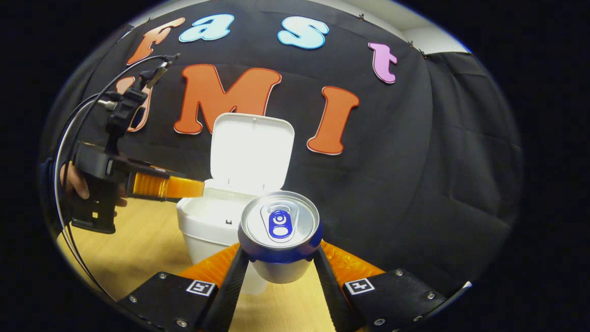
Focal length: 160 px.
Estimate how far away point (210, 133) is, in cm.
51.5
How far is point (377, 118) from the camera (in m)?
0.564
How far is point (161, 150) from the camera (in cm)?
51.5
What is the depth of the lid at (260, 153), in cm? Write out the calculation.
Physical size ≈ 18.6 cm
Opposite edges: (211, 148), (290, 157)
Apparent size = √((290 − 211)² + (157 − 148)²) = 80 px
Depth = focal length × physical size / apparent size = 160 × 18.6 / 80 = 37.2 cm
